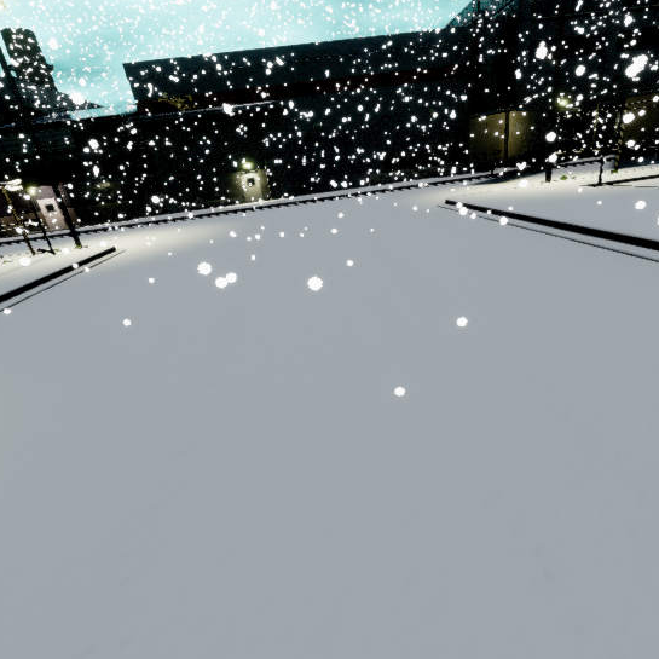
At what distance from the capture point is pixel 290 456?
356 cm

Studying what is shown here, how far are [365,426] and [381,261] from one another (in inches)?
267

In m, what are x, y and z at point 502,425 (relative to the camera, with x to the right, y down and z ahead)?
(1.63, 0.90, 3.50)

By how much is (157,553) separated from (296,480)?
3.67 ft

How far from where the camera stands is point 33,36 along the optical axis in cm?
7515

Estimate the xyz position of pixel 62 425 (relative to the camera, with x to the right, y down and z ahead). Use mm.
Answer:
(-3140, 1139, 4726)

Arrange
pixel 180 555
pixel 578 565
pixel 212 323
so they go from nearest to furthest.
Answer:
1. pixel 578 565
2. pixel 180 555
3. pixel 212 323

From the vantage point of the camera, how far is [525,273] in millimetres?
7486

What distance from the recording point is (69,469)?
12.8ft

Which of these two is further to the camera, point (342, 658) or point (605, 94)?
point (605, 94)

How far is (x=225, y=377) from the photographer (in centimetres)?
521

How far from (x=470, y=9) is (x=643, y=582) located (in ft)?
171

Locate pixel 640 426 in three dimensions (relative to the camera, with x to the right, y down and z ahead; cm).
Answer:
(272, 85, 319)

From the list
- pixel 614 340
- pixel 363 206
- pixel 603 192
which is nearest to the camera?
pixel 614 340

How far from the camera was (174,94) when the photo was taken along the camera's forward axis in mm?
32389

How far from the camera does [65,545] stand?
3020 mm

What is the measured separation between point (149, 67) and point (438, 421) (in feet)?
124

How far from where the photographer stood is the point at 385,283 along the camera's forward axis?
8.17m

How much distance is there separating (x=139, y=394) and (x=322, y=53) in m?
35.1

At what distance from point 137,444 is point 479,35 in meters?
40.4

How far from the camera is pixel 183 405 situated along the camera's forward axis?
470cm

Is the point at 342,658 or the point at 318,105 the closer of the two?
the point at 342,658
